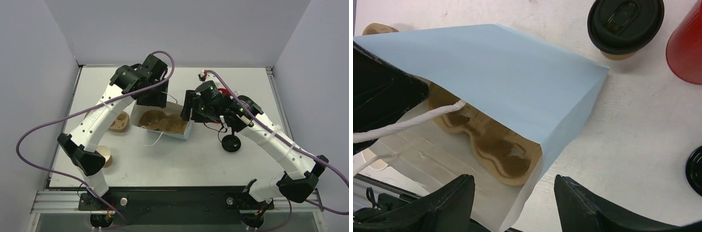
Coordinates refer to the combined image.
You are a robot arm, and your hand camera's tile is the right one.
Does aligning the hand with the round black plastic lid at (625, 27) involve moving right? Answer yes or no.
yes

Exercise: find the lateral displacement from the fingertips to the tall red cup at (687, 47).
right 8.4 inches

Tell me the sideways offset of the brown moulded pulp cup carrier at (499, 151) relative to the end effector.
left 0.6 inches

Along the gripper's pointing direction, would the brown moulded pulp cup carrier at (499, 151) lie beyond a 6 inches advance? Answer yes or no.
no

